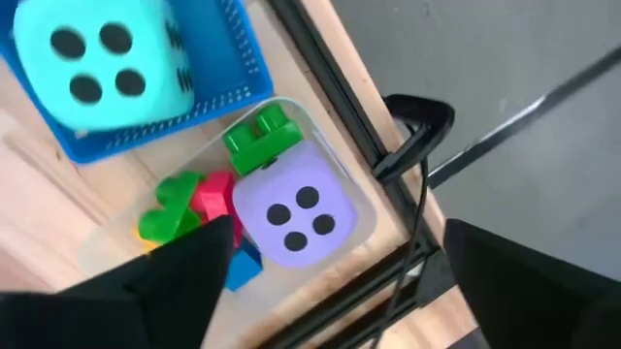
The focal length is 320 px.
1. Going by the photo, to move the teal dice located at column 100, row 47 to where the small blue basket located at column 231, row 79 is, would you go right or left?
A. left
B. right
B.
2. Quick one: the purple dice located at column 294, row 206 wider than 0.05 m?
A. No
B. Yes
B.
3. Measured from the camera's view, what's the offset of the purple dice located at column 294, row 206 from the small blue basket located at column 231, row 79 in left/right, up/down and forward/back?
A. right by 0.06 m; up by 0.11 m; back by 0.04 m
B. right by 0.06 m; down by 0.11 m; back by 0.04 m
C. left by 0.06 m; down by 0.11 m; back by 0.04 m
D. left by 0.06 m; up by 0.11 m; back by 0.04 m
B.
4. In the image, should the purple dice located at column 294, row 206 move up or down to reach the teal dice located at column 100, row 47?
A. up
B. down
A.
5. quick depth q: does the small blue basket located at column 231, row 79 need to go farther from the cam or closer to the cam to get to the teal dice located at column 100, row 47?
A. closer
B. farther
A.
